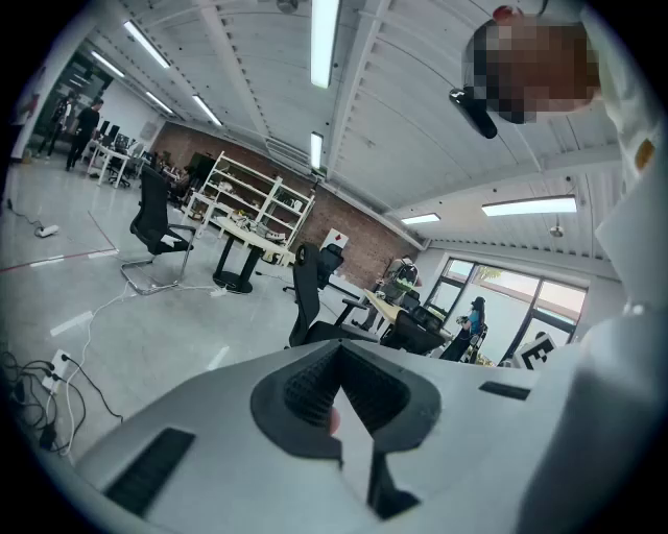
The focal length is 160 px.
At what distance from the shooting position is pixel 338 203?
4.577 meters

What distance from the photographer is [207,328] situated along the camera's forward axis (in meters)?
1.056

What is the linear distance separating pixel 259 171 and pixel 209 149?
204.9cm

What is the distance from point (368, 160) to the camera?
8.786 ft

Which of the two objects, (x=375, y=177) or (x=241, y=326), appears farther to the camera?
(x=375, y=177)

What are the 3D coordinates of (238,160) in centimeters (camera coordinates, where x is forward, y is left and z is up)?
(379.4, 293.8, 316.8)

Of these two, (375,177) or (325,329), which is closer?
(325,329)

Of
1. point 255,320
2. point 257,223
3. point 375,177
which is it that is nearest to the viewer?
point 255,320

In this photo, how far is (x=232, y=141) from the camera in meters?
3.620

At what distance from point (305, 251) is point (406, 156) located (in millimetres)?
2365

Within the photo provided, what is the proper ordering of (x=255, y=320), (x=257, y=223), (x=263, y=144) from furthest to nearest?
1. (x=263, y=144)
2. (x=257, y=223)
3. (x=255, y=320)

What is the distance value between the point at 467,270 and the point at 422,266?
5.017 ft

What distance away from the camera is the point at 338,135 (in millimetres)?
2180

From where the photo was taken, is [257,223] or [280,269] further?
[280,269]

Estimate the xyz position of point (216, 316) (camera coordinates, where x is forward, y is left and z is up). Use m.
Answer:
(1.240, 1.125, -0.490)

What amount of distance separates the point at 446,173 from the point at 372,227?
2965mm

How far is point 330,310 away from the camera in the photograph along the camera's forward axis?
121.38 inches

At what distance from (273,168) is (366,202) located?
2969mm

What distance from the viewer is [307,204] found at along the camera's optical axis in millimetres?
3812

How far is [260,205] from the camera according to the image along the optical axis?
3971mm

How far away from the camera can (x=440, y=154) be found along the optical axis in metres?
1.662

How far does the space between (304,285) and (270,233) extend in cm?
127.3

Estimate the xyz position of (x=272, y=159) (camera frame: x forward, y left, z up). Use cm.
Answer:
(393.1, 184.3, 310.4)
